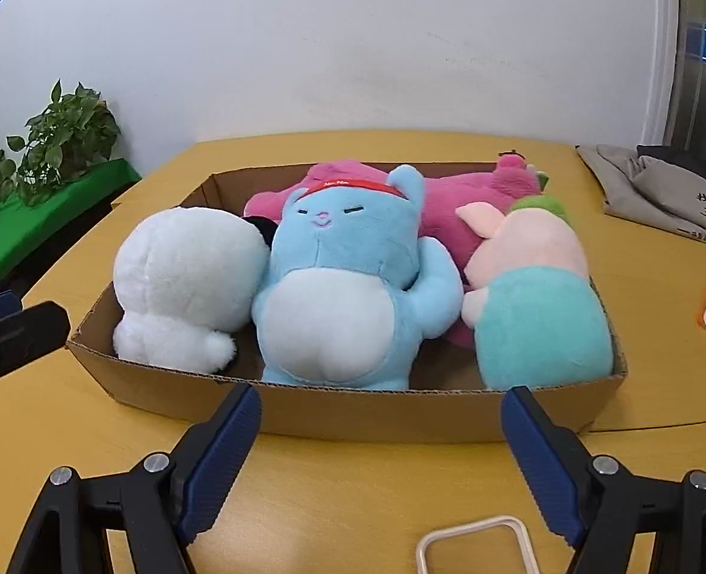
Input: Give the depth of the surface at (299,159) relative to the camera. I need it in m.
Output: 0.77
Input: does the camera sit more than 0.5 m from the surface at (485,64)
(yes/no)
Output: Yes
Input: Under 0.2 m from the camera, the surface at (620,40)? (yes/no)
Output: No
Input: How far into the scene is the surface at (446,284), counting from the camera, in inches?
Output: 11
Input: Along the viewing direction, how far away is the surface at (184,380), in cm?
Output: 23
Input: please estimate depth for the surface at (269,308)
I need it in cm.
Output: 28
